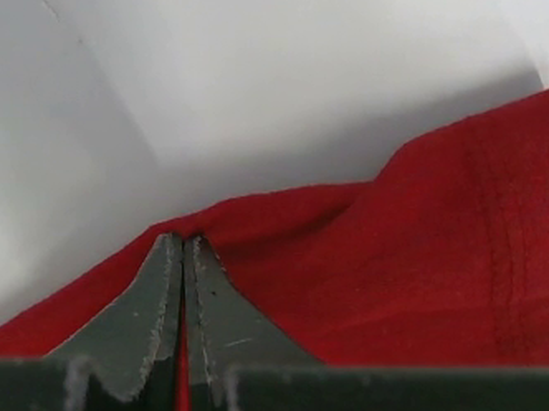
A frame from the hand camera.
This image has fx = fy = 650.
- measured depth of point (362, 212) (centimeters): 15.2
- point (300, 294) camera depth (centimeters): 15.9
- pixel of the red cloth: (447, 253)
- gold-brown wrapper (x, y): No gold-brown wrapper in this image.
